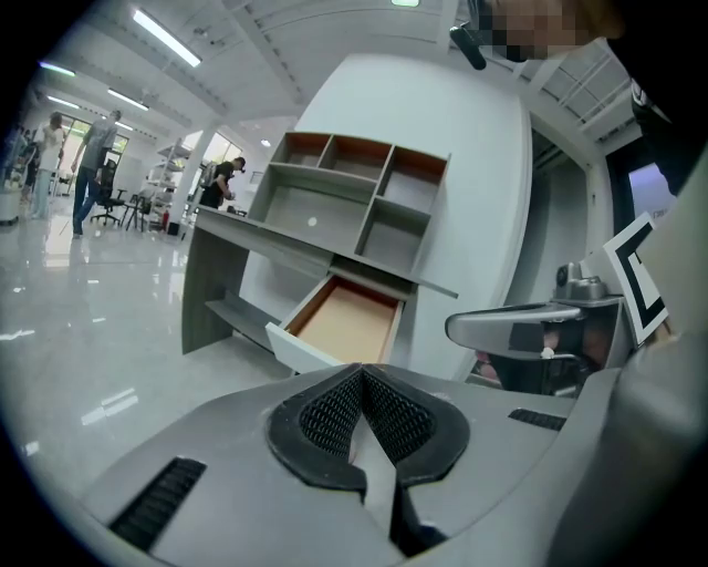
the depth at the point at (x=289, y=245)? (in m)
I'd say 0.407 m.
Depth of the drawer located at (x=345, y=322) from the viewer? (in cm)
Roughly 36.2 cm.
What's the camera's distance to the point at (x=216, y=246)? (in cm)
Estimated at 60.1 cm.
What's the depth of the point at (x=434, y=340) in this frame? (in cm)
I'd estimate 75.4 cm.
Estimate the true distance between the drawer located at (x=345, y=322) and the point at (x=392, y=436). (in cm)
Roughly 29.6 cm.
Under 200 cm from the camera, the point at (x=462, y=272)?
Yes
